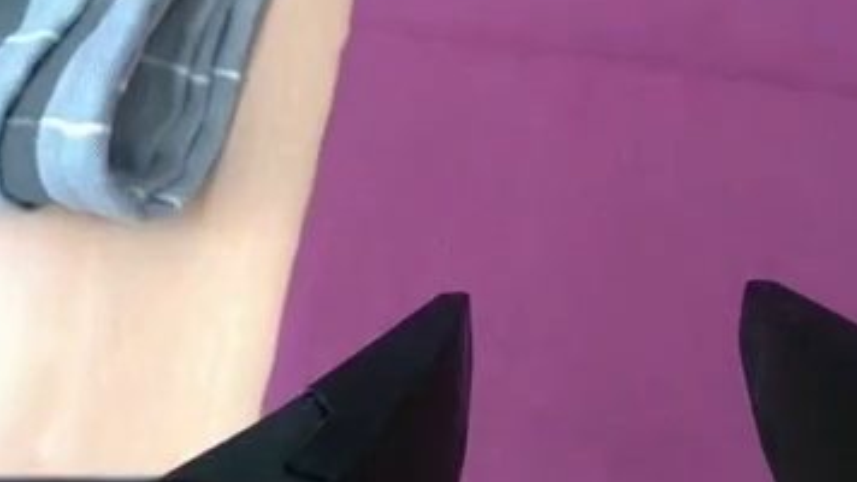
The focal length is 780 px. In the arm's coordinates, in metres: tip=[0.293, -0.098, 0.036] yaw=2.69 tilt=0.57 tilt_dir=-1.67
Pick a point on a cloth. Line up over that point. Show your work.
Cloth: at (600, 321)
Where the gripper would land: (638, 334)
Error right in the picture ≈ -0.008 m
Error up in the picture ≈ 0.002 m
Picture right, in the arm's axes = (cos(yaw), sin(yaw)) = (cos(2.69), sin(2.69)) = (-0.900, 0.436)
Picture up, in the arm's axes = (-sin(yaw), cos(yaw)) = (-0.436, -0.900)
Move = error right × picture right + error up × picture up = -0.008 × (-0.900, 0.436) + 0.002 × (-0.436, -0.900) = (0.006, -0.005) m
Target = tip + move = (0.293, -0.098) + (0.006, -0.005) = (0.299, -0.103) m
Length of the move = √(0.006² + (-0.005)²) = 0.008 m
Already lined up (within 0.02 m)? 0.008 < 0.02, so yes
